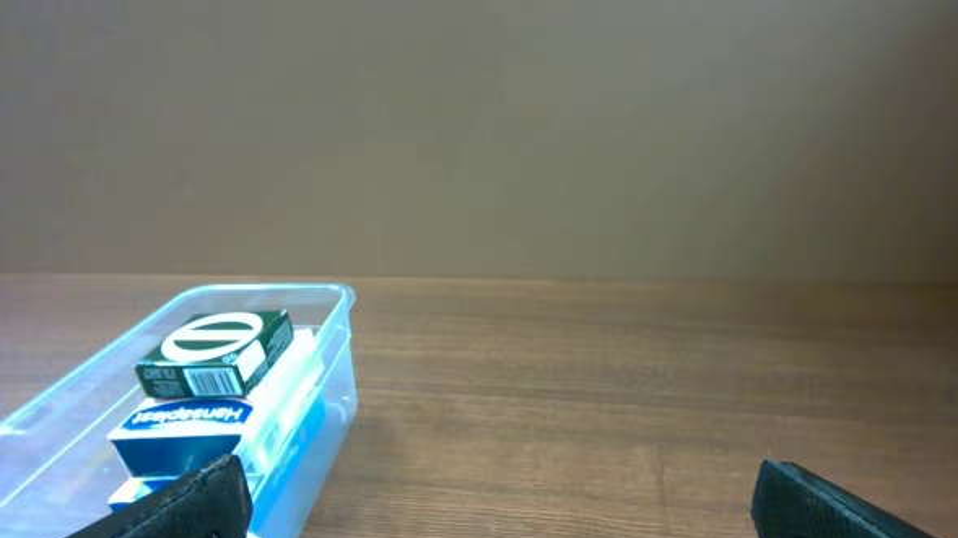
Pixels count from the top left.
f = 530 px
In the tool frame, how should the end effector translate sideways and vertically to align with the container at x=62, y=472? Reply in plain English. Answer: Move 25.4 cm to the left and 14.2 cm down.
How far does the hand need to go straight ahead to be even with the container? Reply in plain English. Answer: Something like 15.0 cm.
